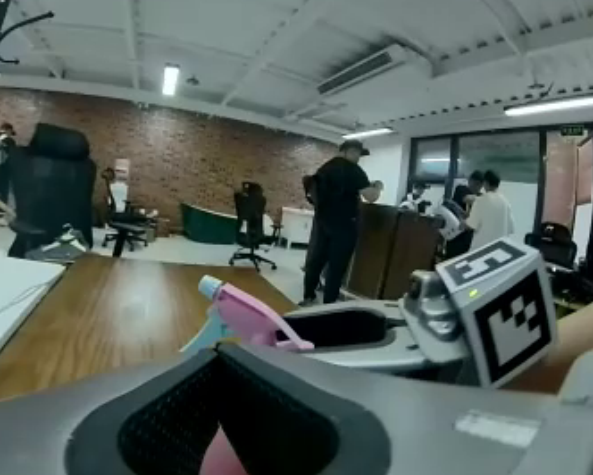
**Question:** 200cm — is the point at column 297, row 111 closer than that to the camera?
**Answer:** no

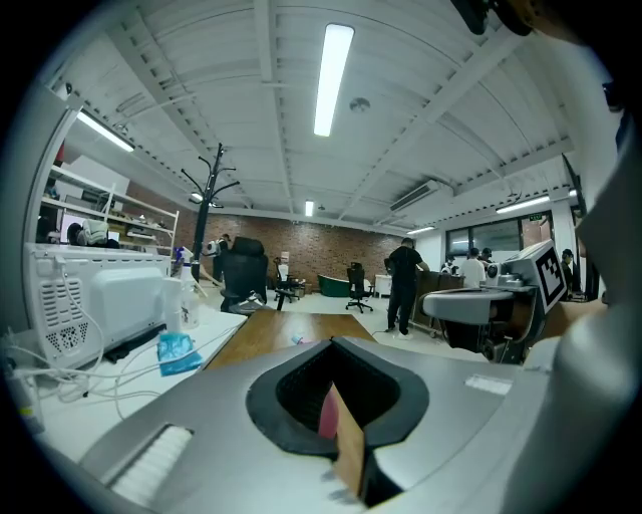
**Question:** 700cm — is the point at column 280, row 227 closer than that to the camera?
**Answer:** yes

